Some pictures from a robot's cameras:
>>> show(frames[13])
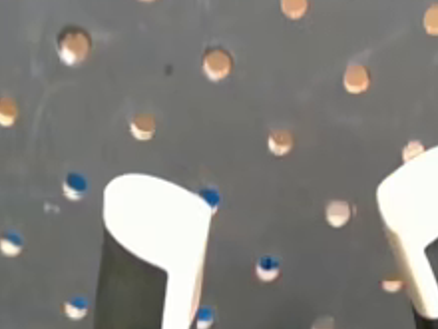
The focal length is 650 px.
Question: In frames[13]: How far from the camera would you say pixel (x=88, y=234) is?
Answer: Approximately 133 millimeters

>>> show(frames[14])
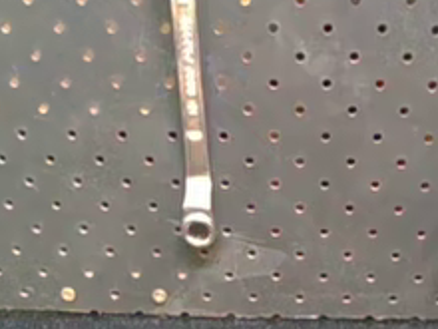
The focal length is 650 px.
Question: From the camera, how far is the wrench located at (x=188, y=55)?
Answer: Approximately 315 millimeters

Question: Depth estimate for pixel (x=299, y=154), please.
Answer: Approximately 335 millimeters

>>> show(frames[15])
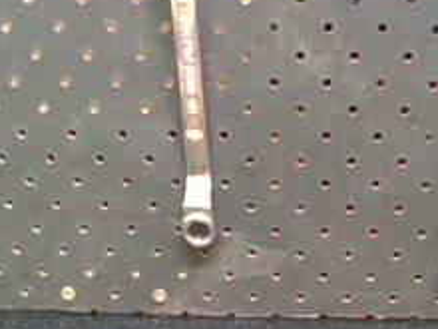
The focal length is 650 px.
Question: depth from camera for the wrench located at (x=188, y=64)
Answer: Approximately 317 millimeters

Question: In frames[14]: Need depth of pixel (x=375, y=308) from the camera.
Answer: Approximately 352 millimeters

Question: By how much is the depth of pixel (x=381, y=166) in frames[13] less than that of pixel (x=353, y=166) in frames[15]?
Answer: 206 millimeters

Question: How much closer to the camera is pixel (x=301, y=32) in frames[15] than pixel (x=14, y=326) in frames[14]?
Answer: 60 millimeters

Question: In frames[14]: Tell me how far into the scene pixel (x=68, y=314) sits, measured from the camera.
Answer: Approximately 383 millimeters

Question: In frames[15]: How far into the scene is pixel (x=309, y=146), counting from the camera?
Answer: Approximately 333 millimeters

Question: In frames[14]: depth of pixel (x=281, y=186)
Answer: Approximately 341 millimeters

